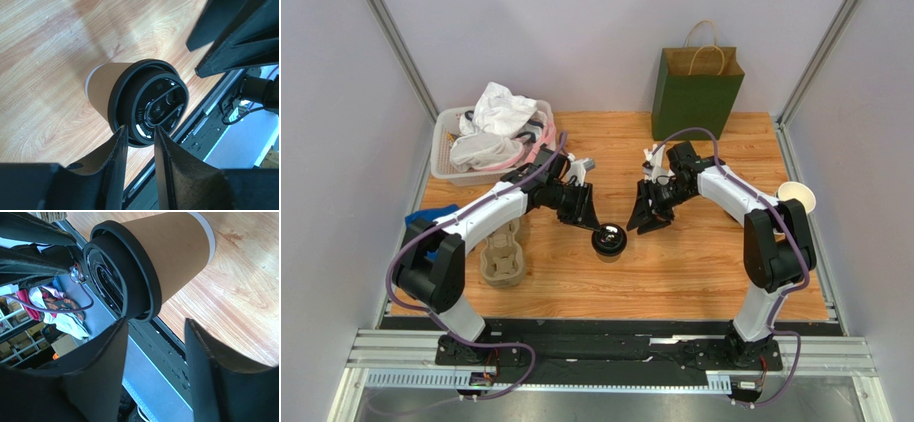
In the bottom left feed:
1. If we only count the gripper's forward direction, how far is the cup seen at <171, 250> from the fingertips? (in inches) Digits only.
2.0
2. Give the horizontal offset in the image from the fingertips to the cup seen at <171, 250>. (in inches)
right 0.5
